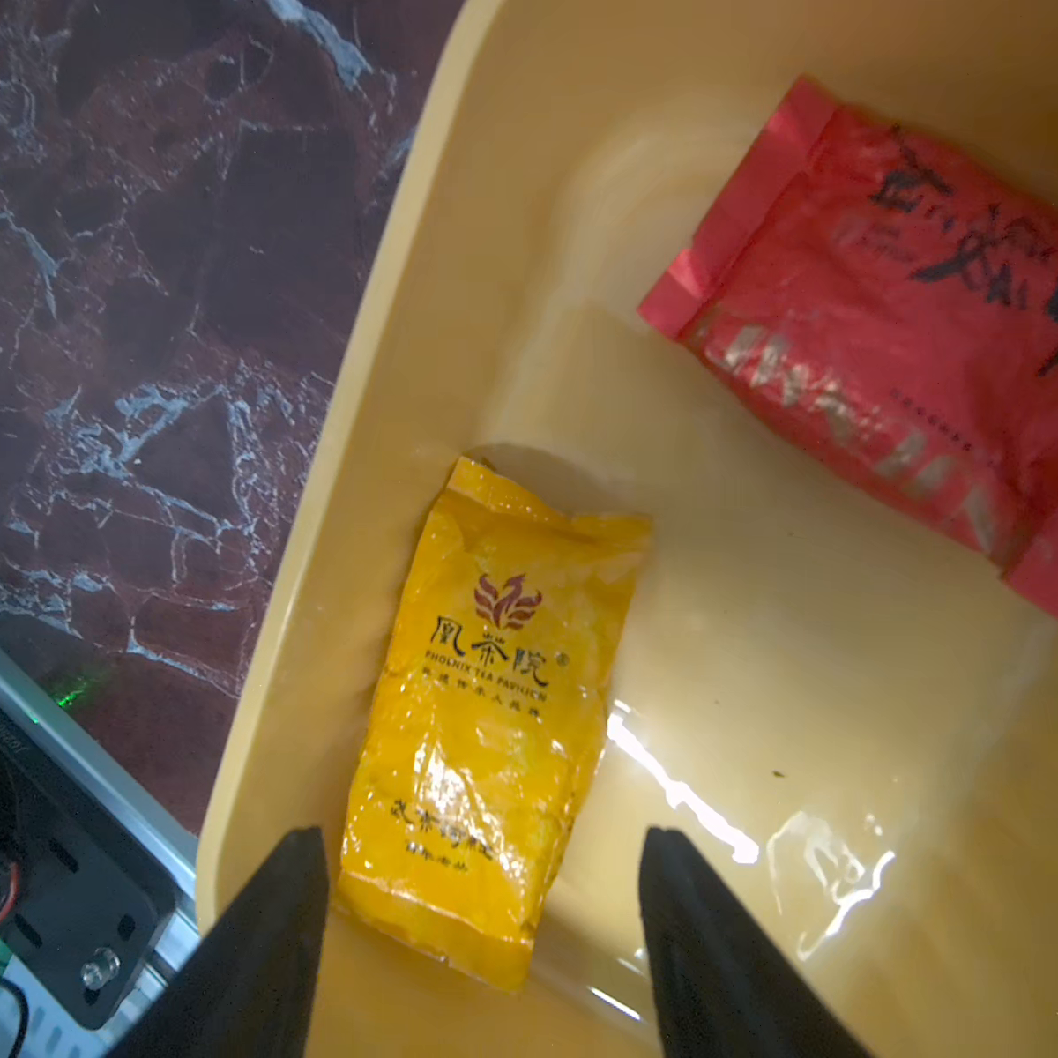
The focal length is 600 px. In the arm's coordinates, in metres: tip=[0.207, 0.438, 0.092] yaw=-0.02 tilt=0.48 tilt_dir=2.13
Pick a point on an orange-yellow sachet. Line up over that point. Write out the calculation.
Orange-yellow sachet: pixel (492, 723)
Going straight down, the gripper lands at: (536, 743)
Error right in the picture ≈ -0.011 m
Error up in the picture ≈ 0.004 m
Picture right, in the arm's axes = (cos(yaw), sin(yaw)) = (cos(-0.02), sin(-0.02)) = (1.000, -0.020)
Picture up, in the arm's axes = (-sin(yaw), cos(yaw)) = (0.020, 1.000)
Move = error right * picture right + error up * picture up = -0.011 * (1.000, -0.020) + 0.004 * (0.020, 1.000) = (-0.011, 0.004) m
Target = tip + move = (0.207, 0.438) + (-0.011, 0.004) = (0.196, 0.442) m
Distance to move = sqrt((-0.011)^2 + 0.004^2) = 0.012 m
Lined up before moving (within 0.02 m)? 0.012 < 0.02, so yes
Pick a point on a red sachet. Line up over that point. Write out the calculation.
Red sachet: pixel (967, 339)
Going straight down, the gripper lands at: (536, 743)
Error right in the picture ≈ 0.078 m
Error up in the picture ≈ 0.082 m
Picture right, in the arm's axes = (cos(yaw), sin(yaw)) = (cos(-0.02), sin(-0.02)) = (1.000, -0.020)
Picture up, in the arm's axes = (-sin(yaw), cos(yaw)) = (0.020, 1.000)
Move = error right * picture right + error up * picture up = 0.078 * (1.000, -0.020) + 0.082 * (0.020, 1.000) = (0.080, 0.080) m
Target = tip + move = (0.207, 0.438) + (0.080, 0.080) = (0.287, 0.518) m
Distance to move = sqrt(0.080^2 + 0.080^2) = 0.113 m
Lined up before moving (within 0.02 m)? 0.113 >= 0.02, so no
